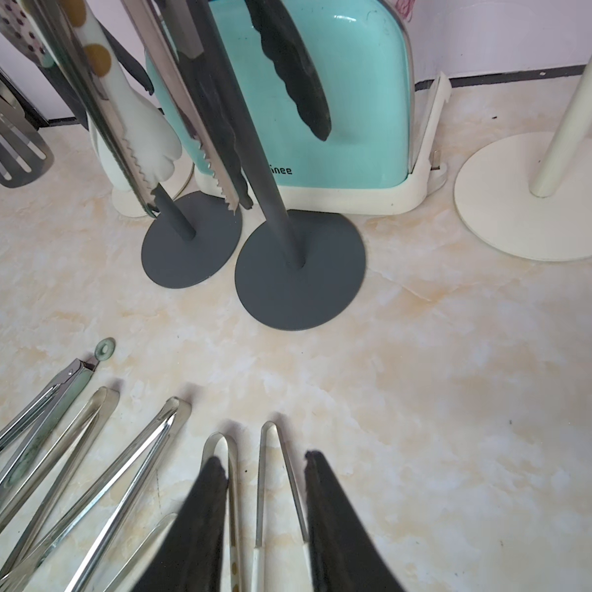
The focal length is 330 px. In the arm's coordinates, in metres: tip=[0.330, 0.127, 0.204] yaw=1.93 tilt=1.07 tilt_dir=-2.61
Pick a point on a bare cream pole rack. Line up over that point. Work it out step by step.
Bare cream pole rack: pixel (550, 205)
Where the gripper would land: (343, 502)
Gap right in the picture ≈ 0.208 m
Gap up in the picture ≈ 0.207 m
Picture right, in the arm's axes = (cos(yaw), sin(yaw)) = (cos(1.93), sin(1.93)) = (-0.352, 0.936)
Picture up, in the arm's axes = (-sin(yaw), cos(yaw)) = (-0.936, -0.352)
Move = gap right · picture right + gap up · picture up = 0.208 · (-0.352, 0.936) + 0.207 · (-0.936, -0.352) = (-0.267, 0.122) m
New position = tip + move = (0.330, 0.127) + (-0.267, 0.122) = (0.063, 0.249) m
Length of the move = √((-0.267)² + 0.122²) = 0.294 m
Lined up to begin with (within 0.02 m)? 0.294 ≥ 0.02, so no
